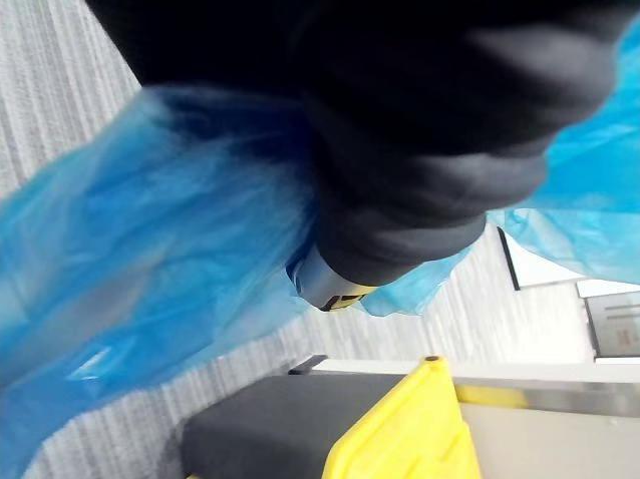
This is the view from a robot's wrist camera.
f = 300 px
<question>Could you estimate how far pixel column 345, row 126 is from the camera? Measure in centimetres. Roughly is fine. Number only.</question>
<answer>6</answer>
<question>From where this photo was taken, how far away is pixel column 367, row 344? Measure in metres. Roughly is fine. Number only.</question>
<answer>1.02</answer>
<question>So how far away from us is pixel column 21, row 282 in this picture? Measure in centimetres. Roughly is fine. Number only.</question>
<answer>12</answer>
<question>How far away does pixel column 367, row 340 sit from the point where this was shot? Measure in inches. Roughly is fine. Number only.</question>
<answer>40</answer>
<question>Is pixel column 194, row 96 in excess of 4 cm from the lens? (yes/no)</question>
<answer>Yes.</answer>
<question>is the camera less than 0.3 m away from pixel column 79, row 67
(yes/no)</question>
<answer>No.</answer>
